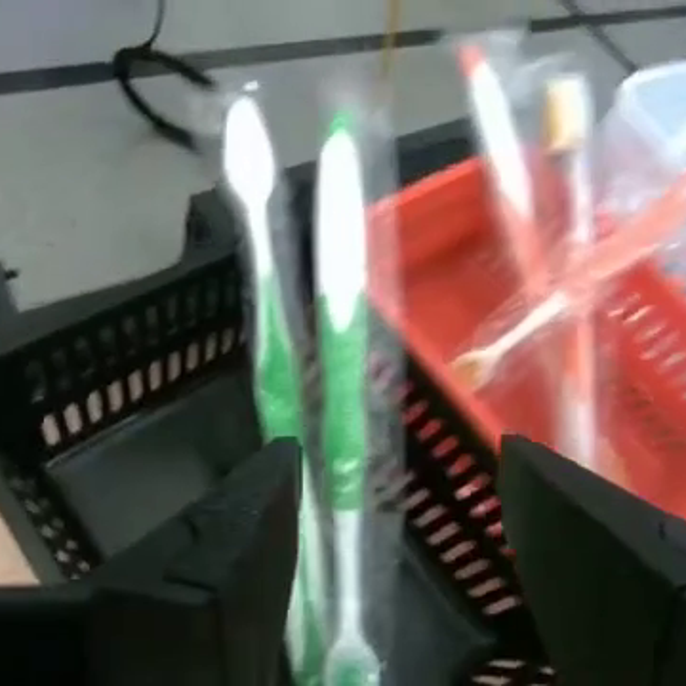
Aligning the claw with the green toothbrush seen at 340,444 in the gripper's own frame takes 10mm to the left and 27mm down.
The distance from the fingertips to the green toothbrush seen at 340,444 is 60mm.
